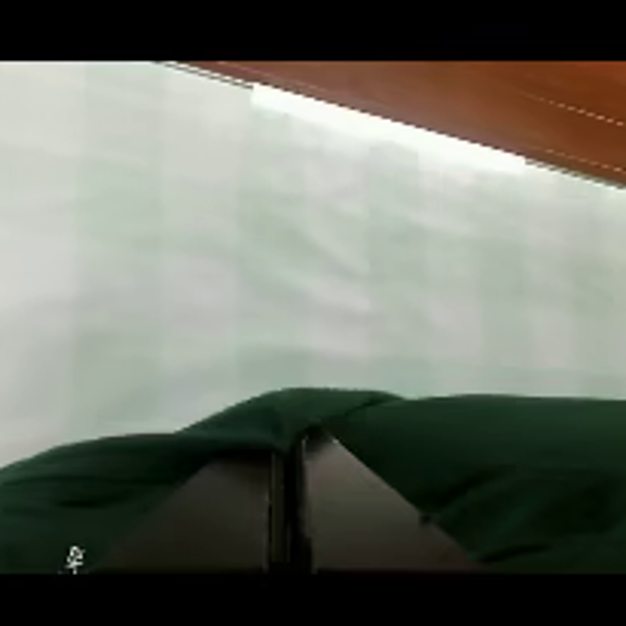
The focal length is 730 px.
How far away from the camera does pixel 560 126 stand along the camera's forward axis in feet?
1.639

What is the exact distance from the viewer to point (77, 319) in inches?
12.57

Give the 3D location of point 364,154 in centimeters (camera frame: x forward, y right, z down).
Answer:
(42.0, 2.9, -9.0)

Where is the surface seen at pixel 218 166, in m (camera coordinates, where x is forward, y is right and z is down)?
(0.371, -0.048, -0.074)

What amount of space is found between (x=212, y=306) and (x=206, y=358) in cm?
2.6

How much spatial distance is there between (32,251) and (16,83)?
0.079 m

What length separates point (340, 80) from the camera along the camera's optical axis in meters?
0.416

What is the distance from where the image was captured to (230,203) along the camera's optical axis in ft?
1.214

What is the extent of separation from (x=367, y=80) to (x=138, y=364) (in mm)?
215

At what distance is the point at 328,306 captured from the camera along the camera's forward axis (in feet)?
1.261

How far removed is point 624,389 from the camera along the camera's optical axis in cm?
48.0

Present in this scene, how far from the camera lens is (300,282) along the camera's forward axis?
0.380 metres

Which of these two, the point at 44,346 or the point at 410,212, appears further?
the point at 410,212

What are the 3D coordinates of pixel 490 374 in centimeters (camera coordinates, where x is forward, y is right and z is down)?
(42.8, 10.3, 3.6)

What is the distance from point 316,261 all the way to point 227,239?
0.050 meters

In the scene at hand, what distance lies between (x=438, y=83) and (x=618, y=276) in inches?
7.20

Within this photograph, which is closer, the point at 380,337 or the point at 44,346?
the point at 44,346

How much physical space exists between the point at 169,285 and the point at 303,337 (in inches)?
2.90

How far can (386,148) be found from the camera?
0.428 m

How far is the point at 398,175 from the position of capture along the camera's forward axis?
0.428m
